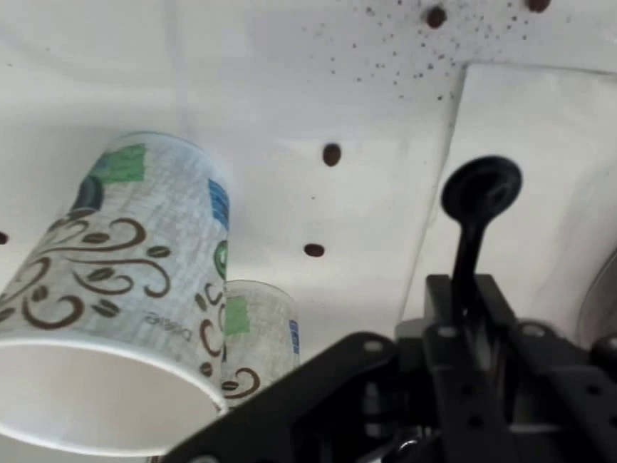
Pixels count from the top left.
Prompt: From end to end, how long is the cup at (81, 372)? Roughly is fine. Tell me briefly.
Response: That's around 120 millimetres.

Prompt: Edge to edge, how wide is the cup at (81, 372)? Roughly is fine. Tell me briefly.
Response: roughly 80 millimetres

